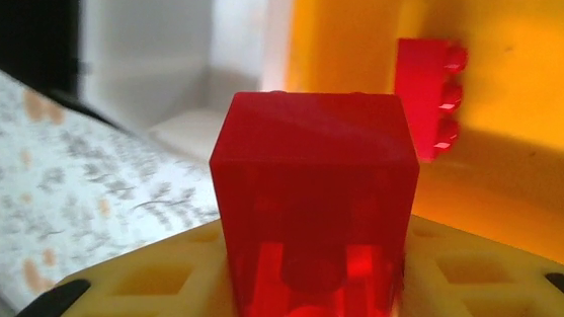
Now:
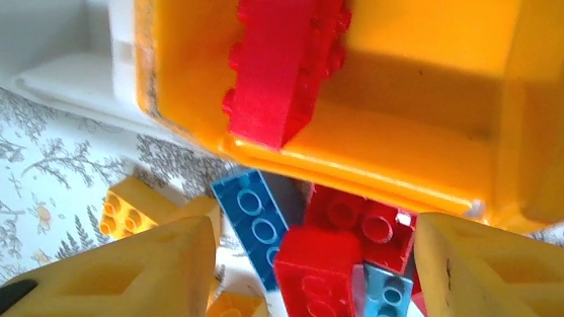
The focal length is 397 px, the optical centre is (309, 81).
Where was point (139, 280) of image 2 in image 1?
on the gripper
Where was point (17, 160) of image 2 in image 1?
[127, 198]
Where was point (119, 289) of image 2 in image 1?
on the gripper
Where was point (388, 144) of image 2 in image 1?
[501, 225]
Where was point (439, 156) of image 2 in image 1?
[558, 244]
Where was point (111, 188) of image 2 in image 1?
hidden
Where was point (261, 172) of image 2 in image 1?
hidden
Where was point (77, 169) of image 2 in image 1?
[179, 213]
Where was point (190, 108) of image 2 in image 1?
hidden
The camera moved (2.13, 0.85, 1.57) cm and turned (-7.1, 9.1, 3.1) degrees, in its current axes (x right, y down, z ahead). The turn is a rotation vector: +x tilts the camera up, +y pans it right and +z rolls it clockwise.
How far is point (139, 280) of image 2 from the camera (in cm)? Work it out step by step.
In image 1: it moves with the camera, so can't triangulate
Estimated depth ≈ 6.4 cm
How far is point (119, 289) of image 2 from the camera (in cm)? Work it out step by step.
In image 1: it moves with the camera, so can't triangulate
Estimated depth ≈ 7.1 cm
